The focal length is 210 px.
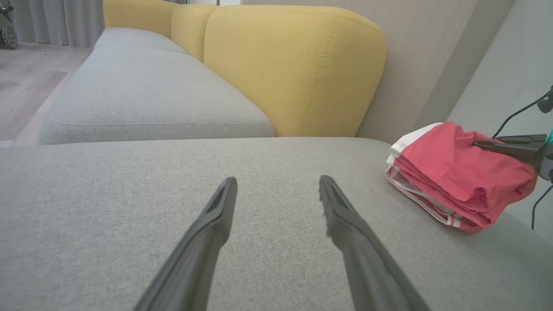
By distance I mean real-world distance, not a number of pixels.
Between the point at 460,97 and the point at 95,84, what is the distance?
1158 millimetres

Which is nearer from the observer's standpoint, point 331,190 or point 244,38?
point 331,190

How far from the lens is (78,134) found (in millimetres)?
404

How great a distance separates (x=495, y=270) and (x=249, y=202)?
331 mm

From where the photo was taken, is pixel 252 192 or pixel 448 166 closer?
pixel 252 192

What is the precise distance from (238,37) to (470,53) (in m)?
0.85

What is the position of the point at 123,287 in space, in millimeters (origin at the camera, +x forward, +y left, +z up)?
(146, 109, -88)

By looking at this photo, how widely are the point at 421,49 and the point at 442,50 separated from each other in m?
0.06

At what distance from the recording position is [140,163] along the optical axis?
0.889 ft

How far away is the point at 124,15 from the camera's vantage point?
202.6 centimetres

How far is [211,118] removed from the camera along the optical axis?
553mm

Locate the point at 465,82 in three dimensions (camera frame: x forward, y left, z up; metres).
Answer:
(0.697, -0.646, 0.282)

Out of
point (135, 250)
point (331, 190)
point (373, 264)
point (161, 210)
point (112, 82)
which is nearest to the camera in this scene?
point (373, 264)

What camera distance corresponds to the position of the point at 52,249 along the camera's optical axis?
15.4 cm

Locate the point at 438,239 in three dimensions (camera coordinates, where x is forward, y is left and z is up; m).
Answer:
(0.274, -0.216, -0.100)

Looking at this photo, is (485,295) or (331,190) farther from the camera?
(485,295)

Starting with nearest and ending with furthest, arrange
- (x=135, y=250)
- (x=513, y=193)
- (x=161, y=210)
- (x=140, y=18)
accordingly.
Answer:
1. (x=135, y=250)
2. (x=161, y=210)
3. (x=513, y=193)
4. (x=140, y=18)

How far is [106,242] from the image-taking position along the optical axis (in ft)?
0.55

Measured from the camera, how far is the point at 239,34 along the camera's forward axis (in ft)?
2.98

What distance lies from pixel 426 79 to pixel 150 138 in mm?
775

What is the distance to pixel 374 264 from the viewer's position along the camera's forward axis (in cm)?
6.0

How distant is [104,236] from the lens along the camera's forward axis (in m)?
0.17

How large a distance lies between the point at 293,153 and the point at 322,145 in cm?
10.4
